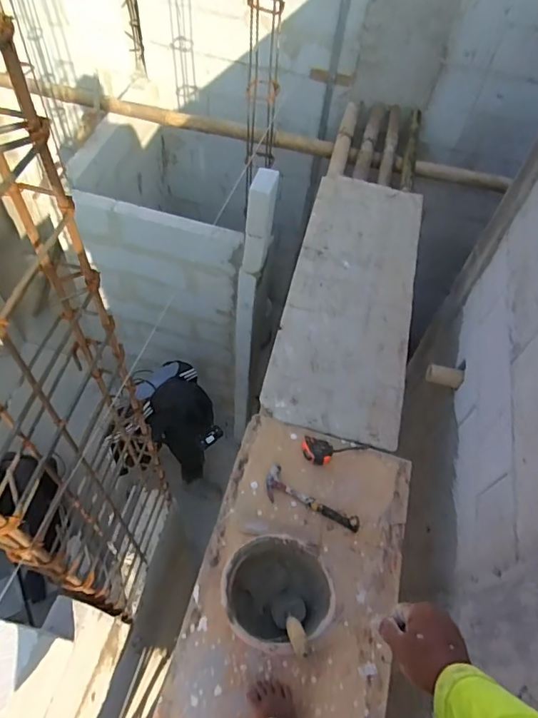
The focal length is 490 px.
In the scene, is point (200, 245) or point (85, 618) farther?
point (200, 245)

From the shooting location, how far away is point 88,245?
8.233ft

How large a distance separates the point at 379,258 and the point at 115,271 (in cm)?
153.7

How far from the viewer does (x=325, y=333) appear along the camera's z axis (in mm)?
1686

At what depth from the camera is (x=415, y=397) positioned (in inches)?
86.73

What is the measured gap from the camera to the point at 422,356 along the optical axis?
2.29m

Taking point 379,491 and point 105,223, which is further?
point 105,223

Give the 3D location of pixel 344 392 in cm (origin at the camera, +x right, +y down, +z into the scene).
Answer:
(24.4, 10.8, 157.7)

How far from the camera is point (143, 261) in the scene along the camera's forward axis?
2539mm

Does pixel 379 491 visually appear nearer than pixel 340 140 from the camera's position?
Yes

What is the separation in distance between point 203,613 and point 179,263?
1.66 metres

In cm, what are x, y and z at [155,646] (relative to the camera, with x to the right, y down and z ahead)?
(-40.1, 101.2, 171.4)

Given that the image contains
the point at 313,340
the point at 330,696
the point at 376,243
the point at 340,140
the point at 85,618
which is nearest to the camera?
the point at 85,618

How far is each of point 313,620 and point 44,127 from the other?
108.7 centimetres

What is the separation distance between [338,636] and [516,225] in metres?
1.34

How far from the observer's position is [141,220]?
2.19 m

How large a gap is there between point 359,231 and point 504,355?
909 millimetres

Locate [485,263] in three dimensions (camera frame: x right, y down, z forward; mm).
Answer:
(792, -351, 1778)

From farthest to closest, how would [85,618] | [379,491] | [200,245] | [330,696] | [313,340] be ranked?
[200,245] → [313,340] → [379,491] → [330,696] → [85,618]

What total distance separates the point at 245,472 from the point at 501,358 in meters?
0.79

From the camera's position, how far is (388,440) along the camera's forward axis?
4.961 ft

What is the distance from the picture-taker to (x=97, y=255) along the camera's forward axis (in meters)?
2.58

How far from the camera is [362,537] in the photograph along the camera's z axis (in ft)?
4.35
